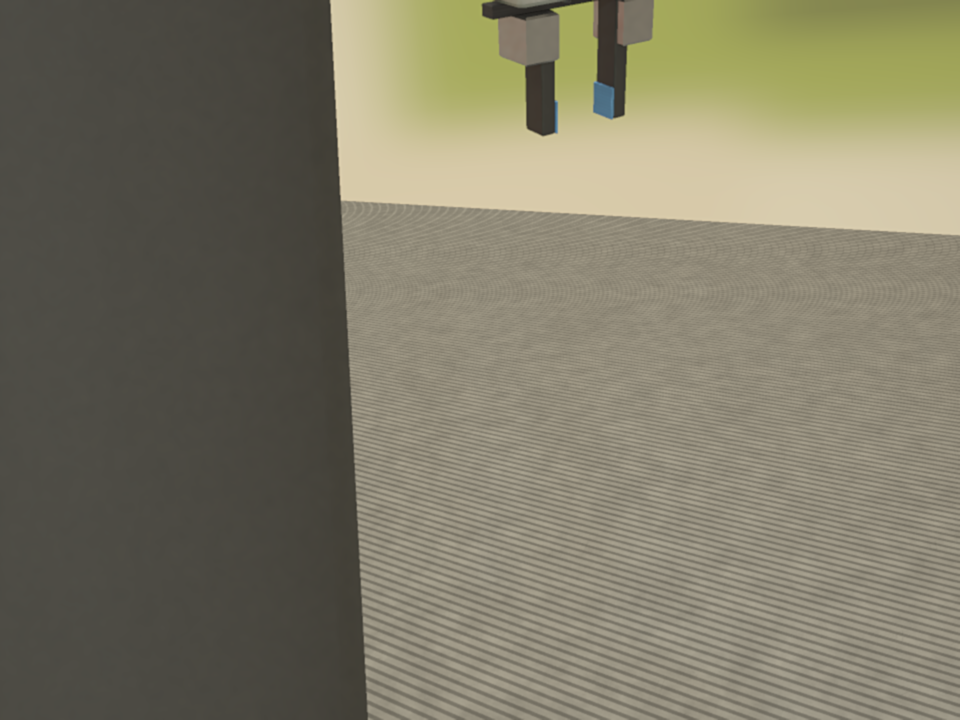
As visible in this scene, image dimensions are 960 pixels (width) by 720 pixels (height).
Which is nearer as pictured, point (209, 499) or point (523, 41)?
point (209, 499)

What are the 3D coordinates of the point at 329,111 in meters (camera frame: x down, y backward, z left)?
(-0.032, -0.117, 0.019)

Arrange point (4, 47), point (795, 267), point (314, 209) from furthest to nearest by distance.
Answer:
1. point (795, 267)
2. point (314, 209)
3. point (4, 47)

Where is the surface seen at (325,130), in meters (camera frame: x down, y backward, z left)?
(-0.029, -0.116, 0.020)

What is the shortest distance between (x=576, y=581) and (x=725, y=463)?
23.93 inches

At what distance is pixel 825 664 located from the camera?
1590 mm

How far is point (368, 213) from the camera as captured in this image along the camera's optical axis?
17.963 feet

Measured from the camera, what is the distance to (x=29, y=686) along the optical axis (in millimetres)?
99

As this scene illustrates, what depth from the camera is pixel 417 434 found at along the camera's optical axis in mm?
2590

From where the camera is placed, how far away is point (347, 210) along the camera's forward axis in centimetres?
561.4

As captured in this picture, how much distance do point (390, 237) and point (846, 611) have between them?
352.6 cm

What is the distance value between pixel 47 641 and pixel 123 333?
1.36 inches

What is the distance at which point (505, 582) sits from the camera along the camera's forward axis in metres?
1.897

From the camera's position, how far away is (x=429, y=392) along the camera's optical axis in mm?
2863

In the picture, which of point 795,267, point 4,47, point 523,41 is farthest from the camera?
point 795,267

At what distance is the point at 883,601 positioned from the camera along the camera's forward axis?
1.733 m

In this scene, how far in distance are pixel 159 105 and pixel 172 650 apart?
5.9 centimetres

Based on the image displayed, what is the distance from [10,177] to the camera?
0.091 m

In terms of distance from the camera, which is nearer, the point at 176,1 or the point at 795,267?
the point at 176,1

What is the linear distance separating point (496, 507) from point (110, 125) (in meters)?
2.123

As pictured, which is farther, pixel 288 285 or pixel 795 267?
pixel 795 267

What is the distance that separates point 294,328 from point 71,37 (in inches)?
1.50

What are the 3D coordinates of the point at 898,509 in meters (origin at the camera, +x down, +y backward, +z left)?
(0.330, -2.018, -0.924)
